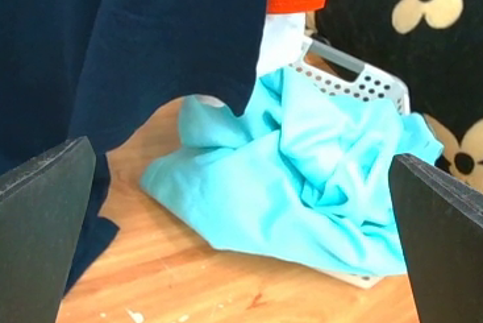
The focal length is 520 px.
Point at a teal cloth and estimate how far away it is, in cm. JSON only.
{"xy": [284, 181], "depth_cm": 46.6}
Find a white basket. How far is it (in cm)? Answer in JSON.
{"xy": [373, 85], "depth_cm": 70.4}
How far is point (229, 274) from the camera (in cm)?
50.1
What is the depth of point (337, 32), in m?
0.776
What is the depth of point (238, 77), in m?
0.326
